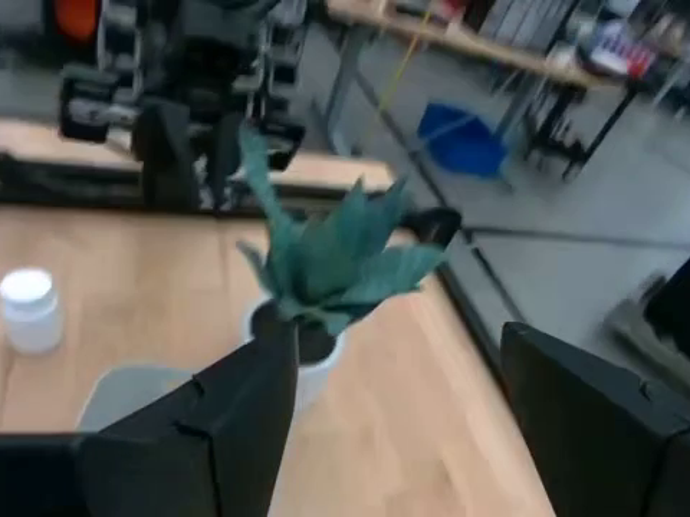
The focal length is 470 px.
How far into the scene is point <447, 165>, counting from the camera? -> Roughly 2.75 metres.
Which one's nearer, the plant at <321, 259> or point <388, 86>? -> The plant at <321, 259>.
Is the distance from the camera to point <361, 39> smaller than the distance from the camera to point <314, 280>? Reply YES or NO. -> NO.
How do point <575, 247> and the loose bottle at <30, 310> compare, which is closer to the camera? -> The loose bottle at <30, 310>.
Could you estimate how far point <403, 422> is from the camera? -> Roughly 0.47 metres.
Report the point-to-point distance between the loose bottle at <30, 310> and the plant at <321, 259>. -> Roughly 0.24 metres.
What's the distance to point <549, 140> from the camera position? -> Roughly 3.10 metres.
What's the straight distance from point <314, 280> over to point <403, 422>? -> Roughly 0.21 metres.
